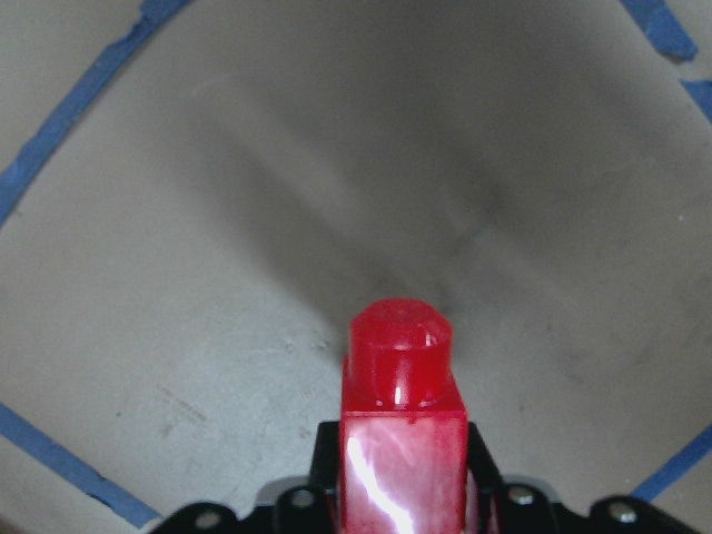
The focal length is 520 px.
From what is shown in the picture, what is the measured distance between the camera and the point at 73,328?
6.53 inches

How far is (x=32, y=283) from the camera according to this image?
16.1 cm

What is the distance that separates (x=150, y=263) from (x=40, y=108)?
5.3 centimetres

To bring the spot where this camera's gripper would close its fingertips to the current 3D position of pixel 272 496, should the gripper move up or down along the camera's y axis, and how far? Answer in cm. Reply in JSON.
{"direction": "down", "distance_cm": 2.7}

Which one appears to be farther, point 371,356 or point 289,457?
point 289,457

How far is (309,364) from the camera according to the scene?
0.577 feet

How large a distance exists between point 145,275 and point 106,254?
0.01 meters

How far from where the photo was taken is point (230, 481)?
7.30 inches

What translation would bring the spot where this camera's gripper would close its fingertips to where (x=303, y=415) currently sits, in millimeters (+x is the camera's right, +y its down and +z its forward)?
(-31, -6, 21)

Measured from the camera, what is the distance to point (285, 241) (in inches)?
6.46

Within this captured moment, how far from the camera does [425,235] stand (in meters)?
0.17

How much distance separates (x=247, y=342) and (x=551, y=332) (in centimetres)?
10.4

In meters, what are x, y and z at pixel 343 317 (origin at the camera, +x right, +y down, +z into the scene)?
(-0.005, 0.017, 0.173)

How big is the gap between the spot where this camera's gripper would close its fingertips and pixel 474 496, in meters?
0.04

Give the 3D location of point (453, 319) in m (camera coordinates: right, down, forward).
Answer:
(0.032, 0.018, 0.176)

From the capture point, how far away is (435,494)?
12.6 cm

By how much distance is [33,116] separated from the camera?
0.15 meters

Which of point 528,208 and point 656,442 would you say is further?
point 656,442

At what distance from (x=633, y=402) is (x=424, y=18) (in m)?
0.15

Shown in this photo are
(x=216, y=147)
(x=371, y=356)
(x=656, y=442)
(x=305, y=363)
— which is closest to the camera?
(x=371, y=356)

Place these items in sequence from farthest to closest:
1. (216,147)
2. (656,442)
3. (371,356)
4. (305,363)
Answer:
(656,442), (305,363), (216,147), (371,356)

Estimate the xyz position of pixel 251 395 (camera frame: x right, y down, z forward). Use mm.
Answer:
(-36, 44, 177)

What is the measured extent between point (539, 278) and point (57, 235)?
154 millimetres

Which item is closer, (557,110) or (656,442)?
(557,110)

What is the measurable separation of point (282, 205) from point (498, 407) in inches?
4.15

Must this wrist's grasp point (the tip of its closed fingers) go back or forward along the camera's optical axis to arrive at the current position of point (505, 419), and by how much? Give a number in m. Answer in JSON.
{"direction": "forward", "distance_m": 0.028}

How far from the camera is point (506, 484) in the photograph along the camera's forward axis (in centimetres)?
11.7
